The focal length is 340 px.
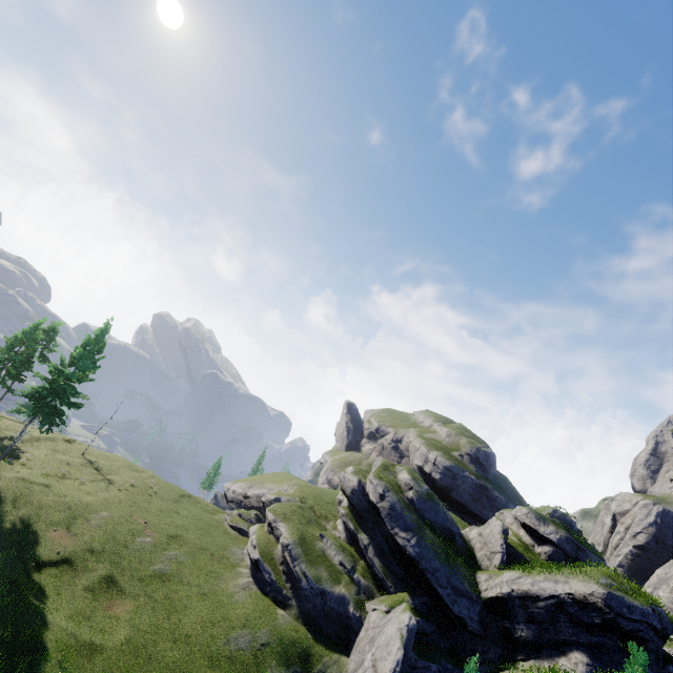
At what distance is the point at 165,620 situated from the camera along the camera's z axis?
24.3 metres

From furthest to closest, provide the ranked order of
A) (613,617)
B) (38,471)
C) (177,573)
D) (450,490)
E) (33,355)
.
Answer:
(450,490), (33,355), (38,471), (177,573), (613,617)

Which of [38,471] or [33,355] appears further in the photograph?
[33,355]

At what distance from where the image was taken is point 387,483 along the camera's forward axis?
118 ft

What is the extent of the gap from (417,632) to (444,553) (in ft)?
20.9

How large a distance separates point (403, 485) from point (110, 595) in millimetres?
26573

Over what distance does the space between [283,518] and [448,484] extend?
2949 cm

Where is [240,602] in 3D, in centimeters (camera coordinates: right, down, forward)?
(-808, 2230, 2827)

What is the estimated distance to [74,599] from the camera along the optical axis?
22531 mm

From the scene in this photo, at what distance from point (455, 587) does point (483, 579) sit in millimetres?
2977

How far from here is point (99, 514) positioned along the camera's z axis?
102 ft

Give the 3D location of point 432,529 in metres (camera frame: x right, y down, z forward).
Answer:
(9.36, 18.76, 32.72)

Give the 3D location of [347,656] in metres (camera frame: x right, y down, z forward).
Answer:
(0.89, 25.72, 27.03)

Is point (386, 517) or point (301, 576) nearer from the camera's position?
point (301, 576)

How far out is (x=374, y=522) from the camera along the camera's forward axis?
3547cm

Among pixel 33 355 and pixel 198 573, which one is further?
pixel 33 355

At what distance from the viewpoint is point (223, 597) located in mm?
28188

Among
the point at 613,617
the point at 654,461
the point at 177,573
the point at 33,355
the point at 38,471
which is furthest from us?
the point at 654,461

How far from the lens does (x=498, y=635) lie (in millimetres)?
26875

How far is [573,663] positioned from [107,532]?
36931mm

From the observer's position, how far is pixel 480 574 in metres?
30.2

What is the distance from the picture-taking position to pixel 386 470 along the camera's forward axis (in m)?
38.6

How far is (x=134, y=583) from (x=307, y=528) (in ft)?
53.2
